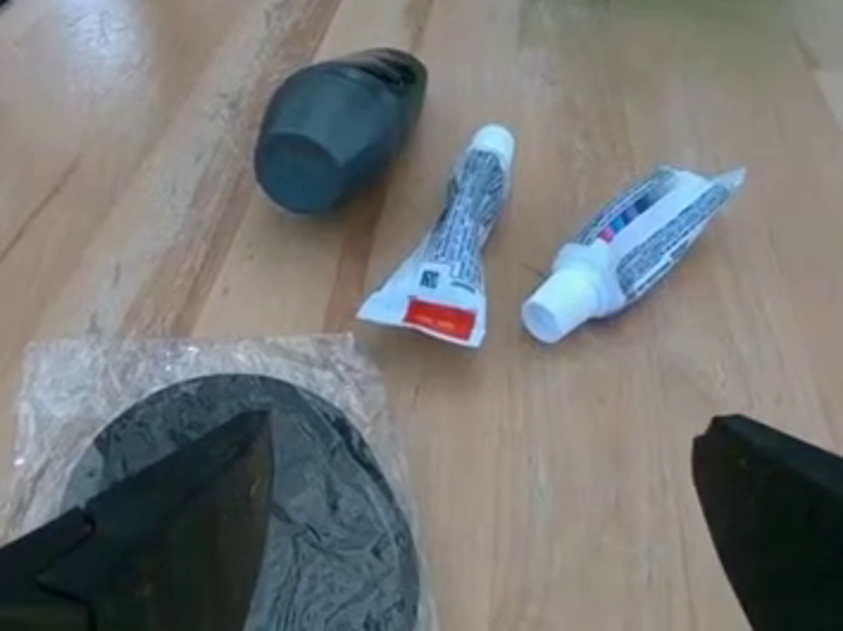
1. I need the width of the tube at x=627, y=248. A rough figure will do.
Close to 3 centimeters.
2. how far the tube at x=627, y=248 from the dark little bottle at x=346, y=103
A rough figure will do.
Straight line: 10 centimeters.
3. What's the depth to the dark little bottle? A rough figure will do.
The camera is 25 centimeters from the dark little bottle.
